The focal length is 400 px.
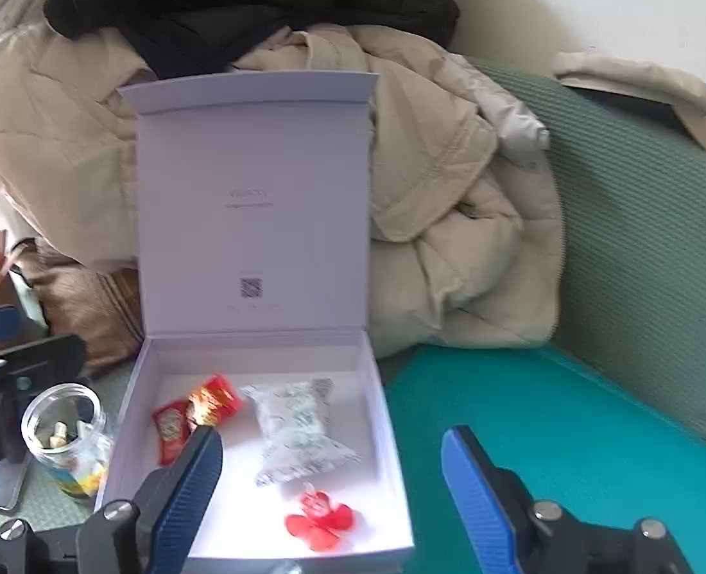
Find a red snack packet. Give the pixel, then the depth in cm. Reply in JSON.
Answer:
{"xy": [215, 398], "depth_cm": 33.7}

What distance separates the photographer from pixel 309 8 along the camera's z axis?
461 mm

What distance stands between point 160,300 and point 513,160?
0.433 m

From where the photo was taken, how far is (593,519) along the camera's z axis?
0.279 metres

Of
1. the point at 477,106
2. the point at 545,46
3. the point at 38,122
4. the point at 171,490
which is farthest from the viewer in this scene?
the point at 545,46

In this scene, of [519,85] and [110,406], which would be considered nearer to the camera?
[110,406]

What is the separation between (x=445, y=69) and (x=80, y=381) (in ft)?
1.871

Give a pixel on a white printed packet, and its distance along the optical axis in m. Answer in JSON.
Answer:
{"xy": [300, 431], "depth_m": 0.297}

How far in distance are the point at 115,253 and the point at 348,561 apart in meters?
0.337

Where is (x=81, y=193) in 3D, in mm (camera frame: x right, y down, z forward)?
(-250, -94, 299)

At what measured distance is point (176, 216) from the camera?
0.343m

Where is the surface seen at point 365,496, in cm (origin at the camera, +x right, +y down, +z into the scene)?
(1.2, 17.4, 29.7)

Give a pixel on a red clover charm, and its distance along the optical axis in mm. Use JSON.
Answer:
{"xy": [319, 517], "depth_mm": 254}

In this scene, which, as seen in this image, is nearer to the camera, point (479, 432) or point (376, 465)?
point (376, 465)

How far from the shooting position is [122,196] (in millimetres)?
328

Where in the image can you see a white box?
[392,524]

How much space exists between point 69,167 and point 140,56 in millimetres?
166

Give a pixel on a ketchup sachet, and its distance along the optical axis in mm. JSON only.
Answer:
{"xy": [171, 426], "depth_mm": 319}

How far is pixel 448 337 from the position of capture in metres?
0.443

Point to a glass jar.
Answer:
(68,429)

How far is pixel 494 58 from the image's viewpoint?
21.63 inches

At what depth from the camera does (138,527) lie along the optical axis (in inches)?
2.47

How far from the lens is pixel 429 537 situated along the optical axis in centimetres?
27.2
